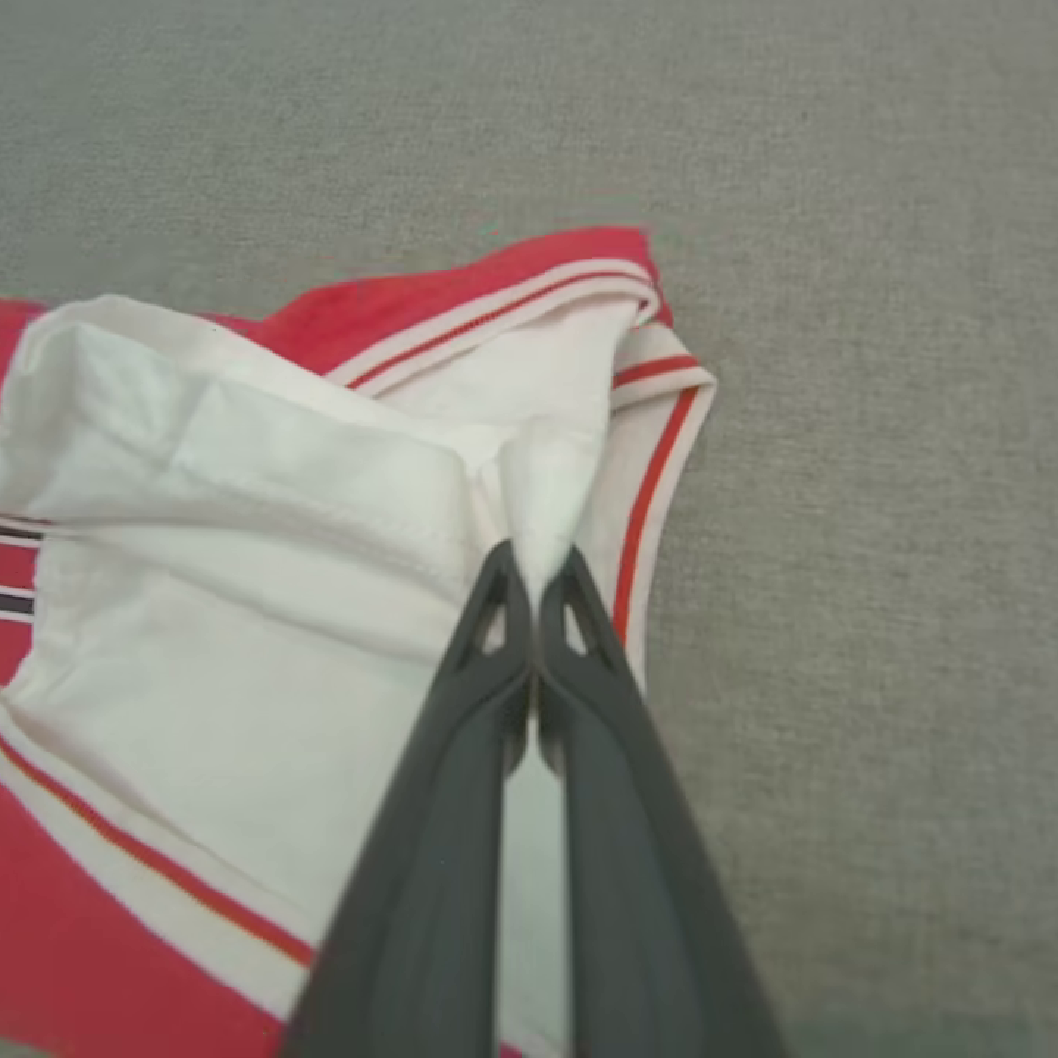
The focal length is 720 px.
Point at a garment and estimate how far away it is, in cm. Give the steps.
Location: (516, 369)
Edges: (141, 306), (201, 964)
Apparent span = sqrt((201 - 141)^2 + (964 - 306)^2) = 661 px
Real span ≈ 13.3 cm
Distance = focal length * real span / apparent span = 720 * 13.3 / 661 = 14.5 cm
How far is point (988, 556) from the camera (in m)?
0.15
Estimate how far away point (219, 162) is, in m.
0.23
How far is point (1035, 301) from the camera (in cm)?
17.2
